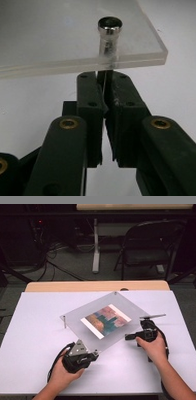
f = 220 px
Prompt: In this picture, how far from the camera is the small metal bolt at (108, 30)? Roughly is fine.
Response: I'd estimate 9 cm.

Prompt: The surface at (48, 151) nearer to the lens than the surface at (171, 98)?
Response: Yes

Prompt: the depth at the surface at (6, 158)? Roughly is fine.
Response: 6 cm.

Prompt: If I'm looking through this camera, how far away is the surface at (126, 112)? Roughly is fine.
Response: The depth is 8 cm.

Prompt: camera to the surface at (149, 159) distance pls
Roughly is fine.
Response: About 7 cm.

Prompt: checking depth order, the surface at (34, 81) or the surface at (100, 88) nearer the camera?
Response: the surface at (100, 88)

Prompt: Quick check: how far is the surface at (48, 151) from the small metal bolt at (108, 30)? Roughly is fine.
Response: It's about 6 cm.

